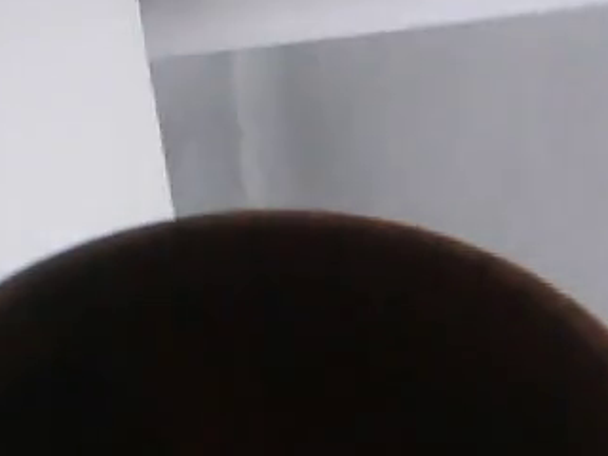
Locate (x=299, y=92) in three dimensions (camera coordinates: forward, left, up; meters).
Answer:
(0.606, 0.003, 0.088)

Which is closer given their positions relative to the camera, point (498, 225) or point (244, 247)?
point (244, 247)

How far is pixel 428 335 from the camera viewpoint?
4.50 inches

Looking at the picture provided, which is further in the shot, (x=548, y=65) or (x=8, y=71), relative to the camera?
(x=548, y=65)

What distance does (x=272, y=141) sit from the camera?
626mm

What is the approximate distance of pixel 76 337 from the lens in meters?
0.108

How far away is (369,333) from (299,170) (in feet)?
1.663

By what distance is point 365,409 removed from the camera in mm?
122

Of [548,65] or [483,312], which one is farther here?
[548,65]

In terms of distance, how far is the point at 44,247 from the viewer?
39.6 centimetres

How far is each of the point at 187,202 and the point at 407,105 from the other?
18.3 centimetres

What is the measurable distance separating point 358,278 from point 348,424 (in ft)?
0.069

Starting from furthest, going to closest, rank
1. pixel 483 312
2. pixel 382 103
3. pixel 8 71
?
pixel 382 103, pixel 8 71, pixel 483 312

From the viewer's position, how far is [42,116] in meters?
0.400

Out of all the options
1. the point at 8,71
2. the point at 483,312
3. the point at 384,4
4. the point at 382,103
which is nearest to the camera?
the point at 483,312

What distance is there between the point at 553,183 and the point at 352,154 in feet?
0.416

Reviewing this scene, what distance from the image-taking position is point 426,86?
1.847 ft

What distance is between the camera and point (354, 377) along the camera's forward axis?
12.0cm

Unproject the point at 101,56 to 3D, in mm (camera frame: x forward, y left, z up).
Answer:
(440, 96, 82)

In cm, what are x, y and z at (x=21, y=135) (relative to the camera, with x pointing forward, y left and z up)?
(38.7, 11.8, 3.9)

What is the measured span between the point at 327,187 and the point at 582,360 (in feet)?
1.698

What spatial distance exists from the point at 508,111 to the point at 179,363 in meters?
0.455

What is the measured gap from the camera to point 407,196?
590mm
